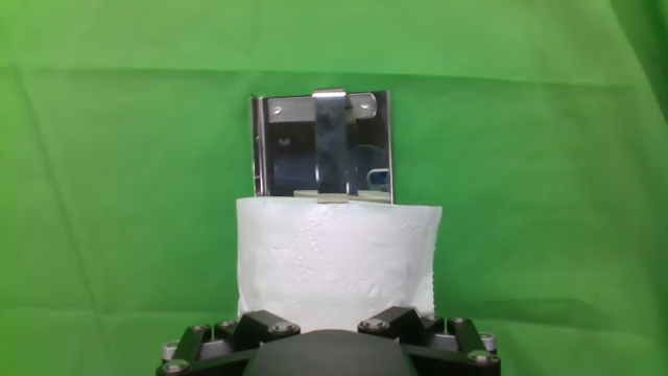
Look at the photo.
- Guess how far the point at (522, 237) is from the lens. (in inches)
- 13.7 inches
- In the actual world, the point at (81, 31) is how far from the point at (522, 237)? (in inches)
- 14.0 inches
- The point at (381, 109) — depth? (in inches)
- 13.6 inches
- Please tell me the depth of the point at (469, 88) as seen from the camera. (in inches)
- 13.7 inches
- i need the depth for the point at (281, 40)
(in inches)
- 13.7 inches
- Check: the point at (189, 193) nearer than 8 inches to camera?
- No
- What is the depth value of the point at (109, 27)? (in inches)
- 13.7 inches
